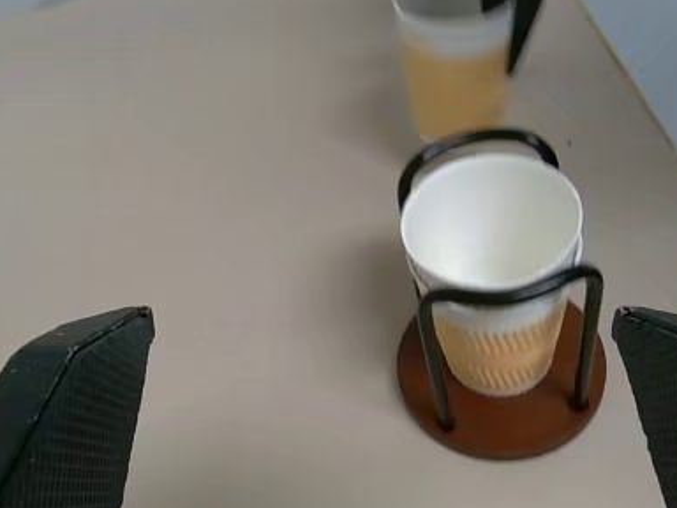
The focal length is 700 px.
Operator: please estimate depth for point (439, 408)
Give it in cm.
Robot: Roughly 32.2 centimeters.
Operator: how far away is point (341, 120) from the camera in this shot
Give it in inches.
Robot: Roughly 19.6 inches.
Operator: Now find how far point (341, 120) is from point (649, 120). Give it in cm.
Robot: Roughly 20.0 centimeters.
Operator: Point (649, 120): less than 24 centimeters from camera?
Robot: No.
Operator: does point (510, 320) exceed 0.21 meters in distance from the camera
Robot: Yes.
